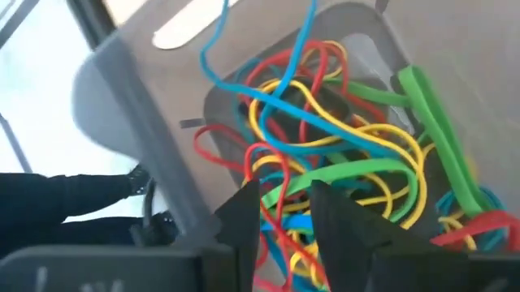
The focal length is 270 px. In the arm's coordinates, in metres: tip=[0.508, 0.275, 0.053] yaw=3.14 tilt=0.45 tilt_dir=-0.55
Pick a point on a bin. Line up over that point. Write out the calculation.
Bin: at (139, 89)
Going straight down, the gripper lands at: (292, 183)
Gap right in the image ≈ -0.123 m
Gap up in the image ≈ 0.048 m
Image right, in the arm's axes = (cos(yaw), sin(yaw)) = (cos(3.14), sin(3.14)) = (-1.000, 0.002)
Image up, in the arm's axes = (-sin(yaw), cos(yaw)) = (-0.002, -1.000)
Move = gap right × image right + gap up × image up = -0.123 × (-1.000, 0.002) + 0.048 × (-0.002, -1.000) = (0.123, -0.048) m
New position = tip + move = (0.508, 0.275) + (0.123, -0.048) = (0.631, 0.227) m
Distance to move = √(0.123² + (-0.048)²) = 0.132 m
Lined up before the move (within 0.02 m)? 0.132 ≥ 0.02, so no
